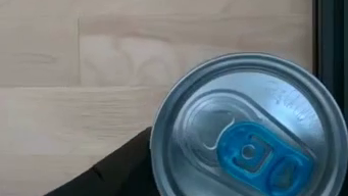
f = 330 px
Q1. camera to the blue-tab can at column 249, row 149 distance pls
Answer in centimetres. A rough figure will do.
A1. 8 centimetres

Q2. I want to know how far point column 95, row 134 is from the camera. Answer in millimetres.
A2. 230 millimetres

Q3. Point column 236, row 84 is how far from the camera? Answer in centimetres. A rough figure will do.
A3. 8 centimetres

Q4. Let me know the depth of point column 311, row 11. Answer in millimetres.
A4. 203 millimetres

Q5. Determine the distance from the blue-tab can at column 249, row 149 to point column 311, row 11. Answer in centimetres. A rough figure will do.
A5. 16 centimetres

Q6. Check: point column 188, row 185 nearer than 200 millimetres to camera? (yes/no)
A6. Yes

